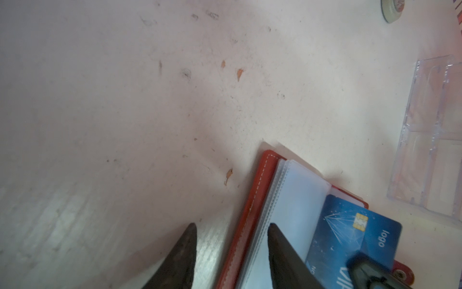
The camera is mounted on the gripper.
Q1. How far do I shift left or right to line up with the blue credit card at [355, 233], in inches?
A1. 3.8 to the right

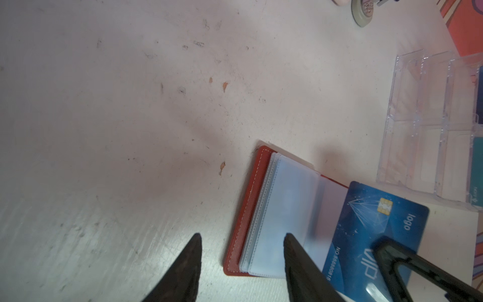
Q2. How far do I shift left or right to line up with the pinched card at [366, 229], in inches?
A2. 4.1 to the right

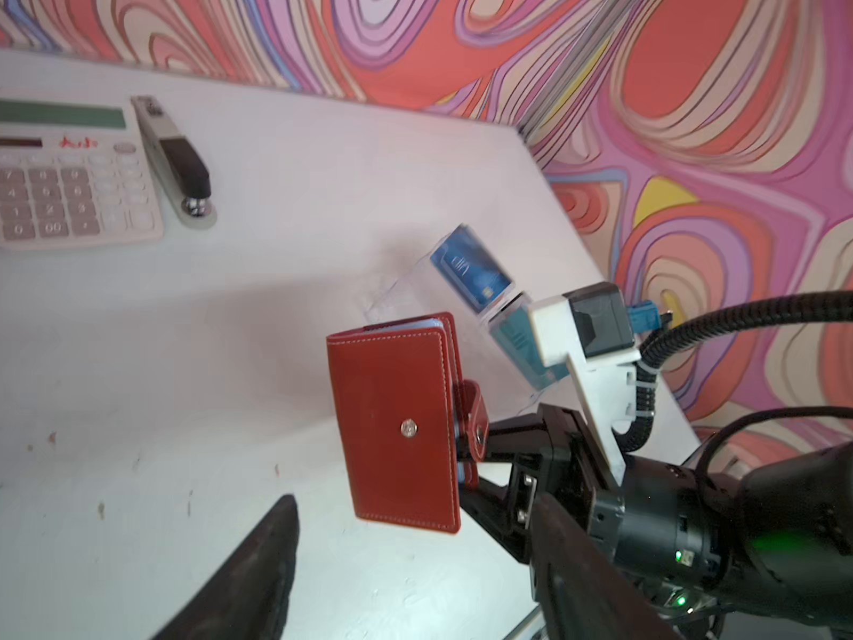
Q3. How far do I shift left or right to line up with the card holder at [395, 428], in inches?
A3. 0.4 to the left

